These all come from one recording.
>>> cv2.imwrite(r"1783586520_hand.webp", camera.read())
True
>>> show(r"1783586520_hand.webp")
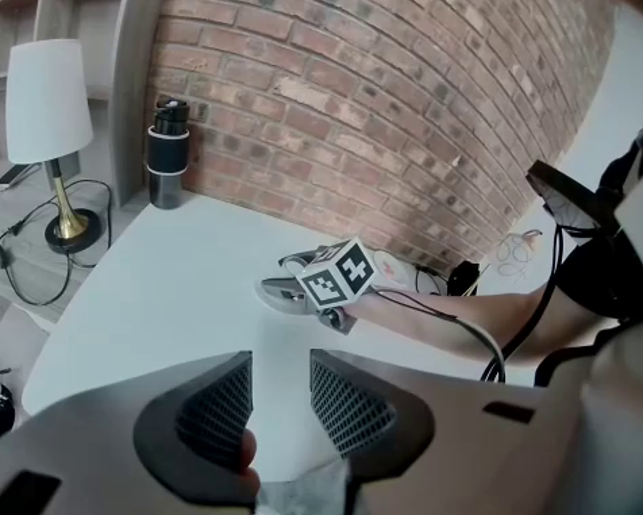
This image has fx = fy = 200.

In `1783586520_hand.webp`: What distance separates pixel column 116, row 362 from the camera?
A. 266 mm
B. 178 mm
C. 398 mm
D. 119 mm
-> B
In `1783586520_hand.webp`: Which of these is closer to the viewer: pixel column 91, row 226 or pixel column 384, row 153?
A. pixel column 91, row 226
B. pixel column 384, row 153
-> A
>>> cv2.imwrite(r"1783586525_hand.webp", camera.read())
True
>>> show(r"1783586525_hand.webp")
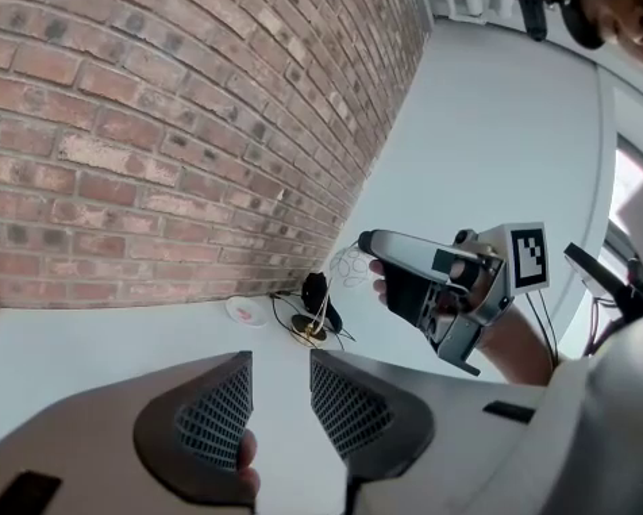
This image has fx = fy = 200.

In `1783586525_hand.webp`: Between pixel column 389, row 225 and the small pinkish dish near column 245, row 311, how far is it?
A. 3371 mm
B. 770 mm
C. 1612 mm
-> B
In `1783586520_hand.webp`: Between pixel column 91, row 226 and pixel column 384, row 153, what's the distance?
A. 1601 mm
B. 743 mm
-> B
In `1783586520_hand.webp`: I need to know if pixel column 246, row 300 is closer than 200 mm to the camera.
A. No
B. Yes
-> A
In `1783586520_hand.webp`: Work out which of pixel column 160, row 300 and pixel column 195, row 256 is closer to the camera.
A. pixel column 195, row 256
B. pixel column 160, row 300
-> B
